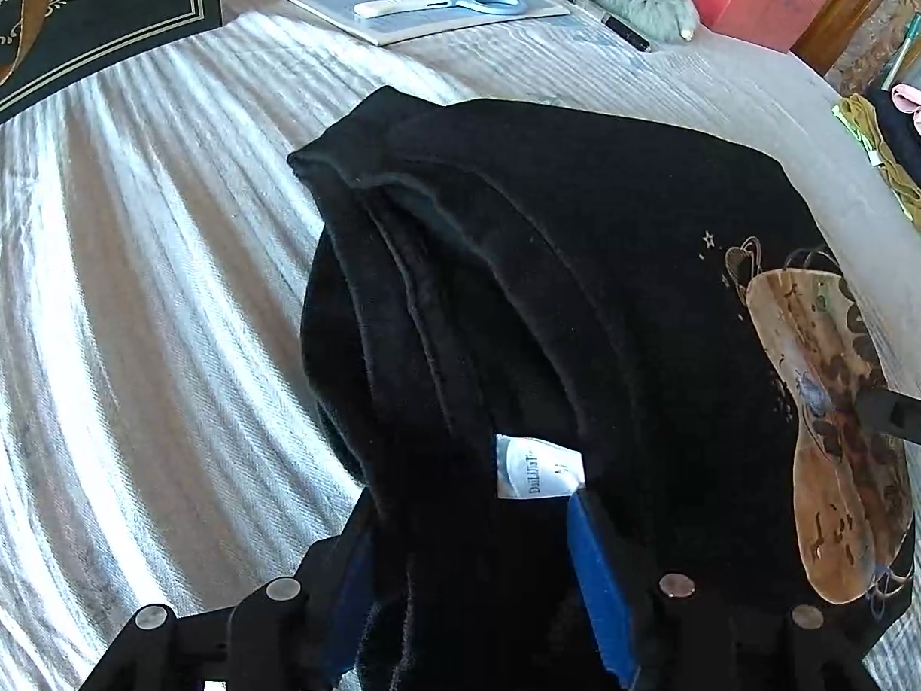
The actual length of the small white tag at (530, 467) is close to 2.3 cm.
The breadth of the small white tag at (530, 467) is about 1.5 cm.
